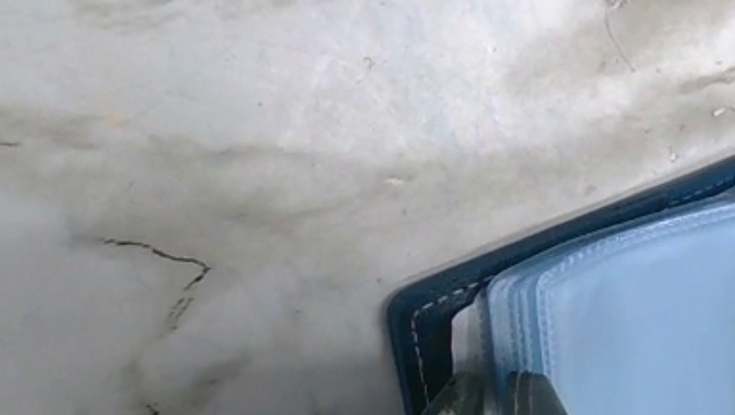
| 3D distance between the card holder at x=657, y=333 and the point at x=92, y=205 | 0.101 metres |
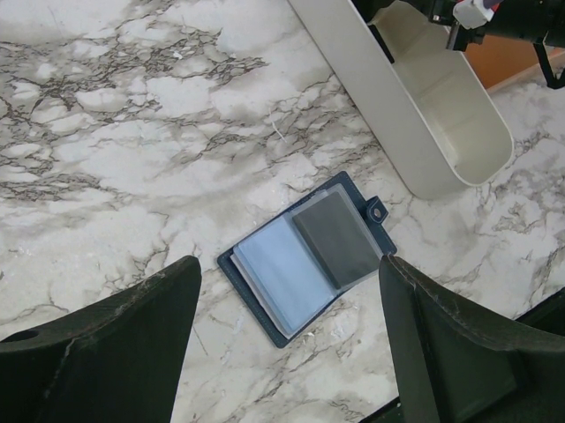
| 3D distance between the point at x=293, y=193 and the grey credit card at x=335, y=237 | 0.064 metres |
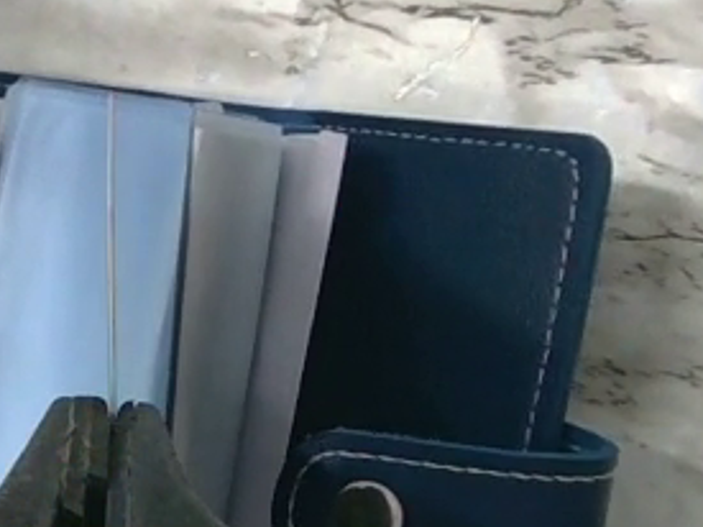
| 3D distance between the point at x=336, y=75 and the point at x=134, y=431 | 0.105 metres |
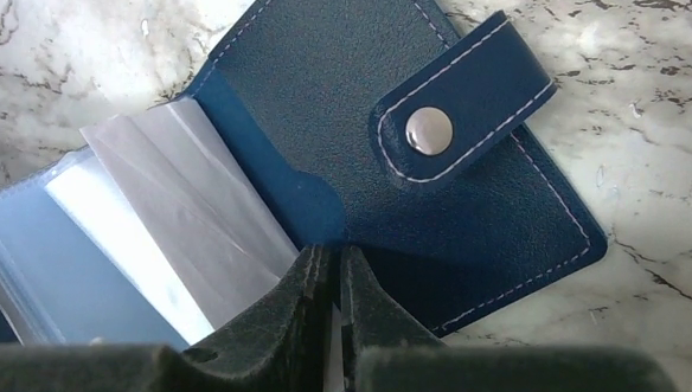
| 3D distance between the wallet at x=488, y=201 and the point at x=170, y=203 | 0.082 metres |
